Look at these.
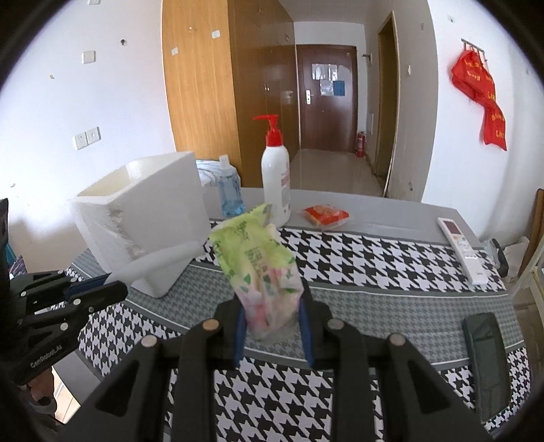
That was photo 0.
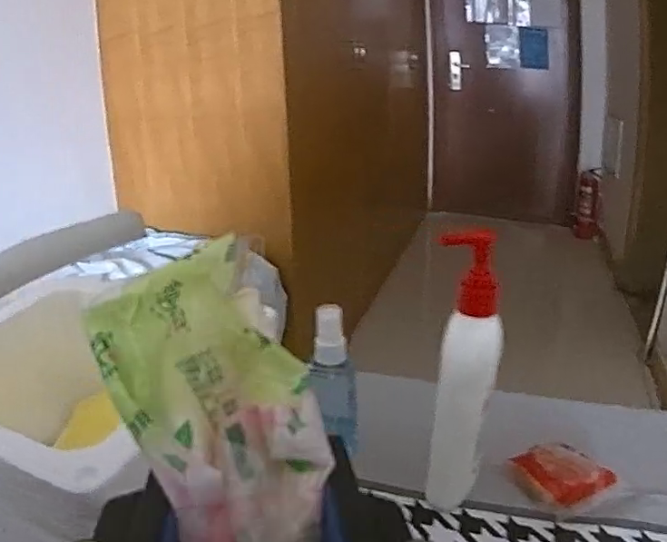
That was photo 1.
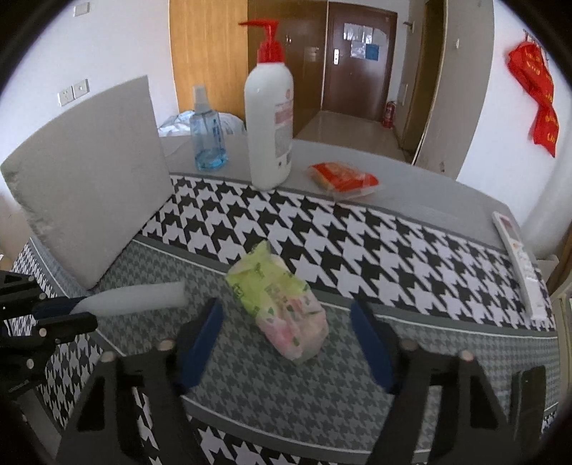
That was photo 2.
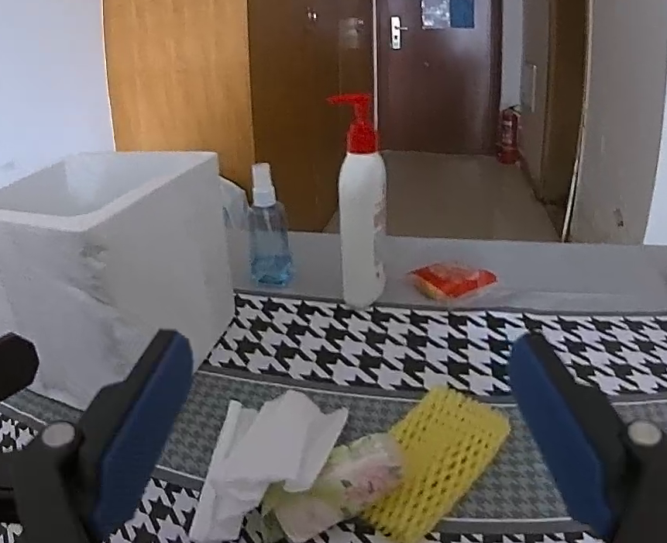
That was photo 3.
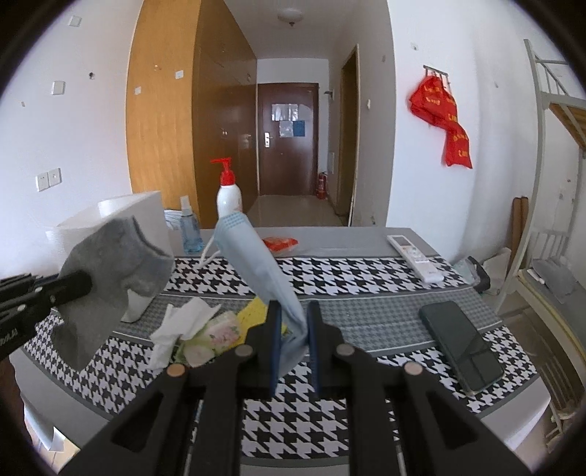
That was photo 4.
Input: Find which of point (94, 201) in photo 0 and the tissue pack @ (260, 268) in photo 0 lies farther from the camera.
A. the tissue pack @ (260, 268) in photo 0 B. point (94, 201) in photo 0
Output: B.
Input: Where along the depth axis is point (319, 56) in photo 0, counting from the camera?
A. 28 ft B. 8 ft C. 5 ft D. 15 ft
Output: B.
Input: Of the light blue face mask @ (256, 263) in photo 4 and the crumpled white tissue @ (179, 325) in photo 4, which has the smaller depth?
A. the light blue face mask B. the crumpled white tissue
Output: A.
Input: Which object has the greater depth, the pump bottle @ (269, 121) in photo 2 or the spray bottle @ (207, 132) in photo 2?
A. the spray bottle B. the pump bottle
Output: A.
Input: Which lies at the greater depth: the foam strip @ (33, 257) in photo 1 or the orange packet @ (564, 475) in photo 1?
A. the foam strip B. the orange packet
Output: B.
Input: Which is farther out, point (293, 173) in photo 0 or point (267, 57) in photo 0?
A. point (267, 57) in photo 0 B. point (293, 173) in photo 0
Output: B.
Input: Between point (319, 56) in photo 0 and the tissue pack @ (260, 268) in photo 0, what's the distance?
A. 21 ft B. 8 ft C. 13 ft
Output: C.
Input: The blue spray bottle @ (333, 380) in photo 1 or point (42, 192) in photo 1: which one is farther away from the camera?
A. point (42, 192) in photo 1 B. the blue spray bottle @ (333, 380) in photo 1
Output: A.
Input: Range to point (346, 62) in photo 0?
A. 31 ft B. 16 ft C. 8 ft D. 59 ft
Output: C.
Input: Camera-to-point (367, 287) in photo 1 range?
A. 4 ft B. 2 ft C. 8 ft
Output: C.
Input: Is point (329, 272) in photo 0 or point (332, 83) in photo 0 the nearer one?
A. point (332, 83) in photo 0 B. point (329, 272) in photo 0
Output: B.
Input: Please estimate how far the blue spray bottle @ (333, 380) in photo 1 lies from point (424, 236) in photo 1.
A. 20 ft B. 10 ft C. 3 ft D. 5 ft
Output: B.
